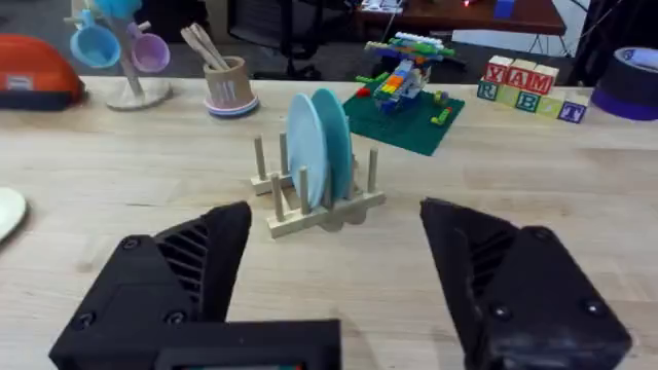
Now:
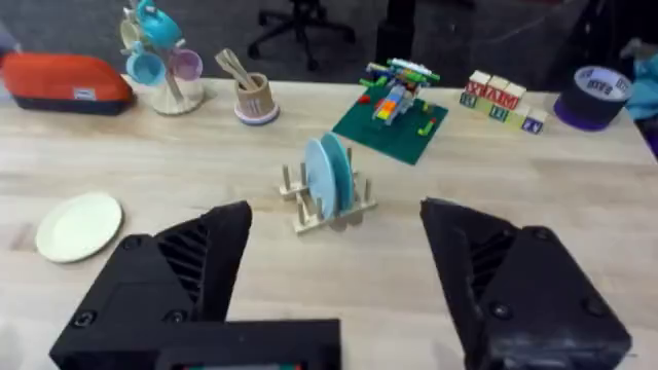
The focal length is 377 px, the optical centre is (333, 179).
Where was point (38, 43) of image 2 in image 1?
hidden
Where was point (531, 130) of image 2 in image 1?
[570, 117]
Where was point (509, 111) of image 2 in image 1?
[541, 97]
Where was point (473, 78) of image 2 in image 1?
[493, 61]
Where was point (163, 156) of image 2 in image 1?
[106, 150]
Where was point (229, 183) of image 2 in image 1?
[186, 179]
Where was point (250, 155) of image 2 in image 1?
[218, 148]
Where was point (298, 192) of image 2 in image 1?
[276, 181]
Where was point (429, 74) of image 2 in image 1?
[441, 48]
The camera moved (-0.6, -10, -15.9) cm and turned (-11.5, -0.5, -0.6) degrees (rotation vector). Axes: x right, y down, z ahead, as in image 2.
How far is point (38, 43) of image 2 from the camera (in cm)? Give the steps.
Same point in image 1: hidden, so can't triangulate
Estimated depth ≈ 241.5 cm
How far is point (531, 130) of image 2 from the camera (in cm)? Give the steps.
Same point in image 1: (570, 117)
Lens distortion: small
Without the rotation = (570, 117) rotated by (11.5, 0.5, 0.6) degrees = (589, 38)
Shift in y = 38 - 130 = -92 px
Pixels from centre = 38 - 179 = -141 px
Depth = (focal length × move down - pixels from centre × move ahead) / shift = (377 × (-10) - (-141) × (-15.9)) / (-92) = (-3770 - 2241.9) / (-92) = -6011.9 / (-92) = 65.3 cm
